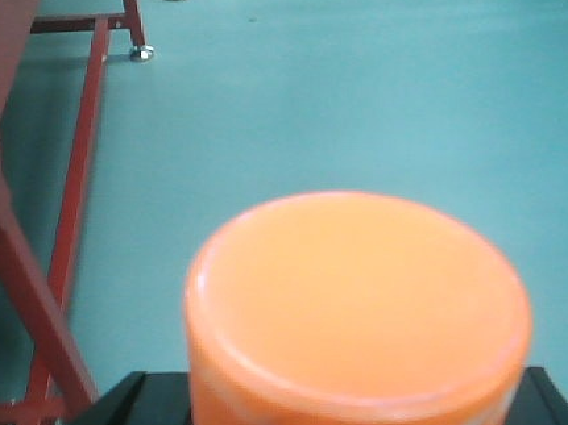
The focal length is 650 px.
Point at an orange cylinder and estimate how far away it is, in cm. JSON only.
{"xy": [361, 321], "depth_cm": 9.2}
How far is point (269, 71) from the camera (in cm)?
200.1
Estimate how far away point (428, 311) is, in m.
0.095
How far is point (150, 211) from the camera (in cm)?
157.4
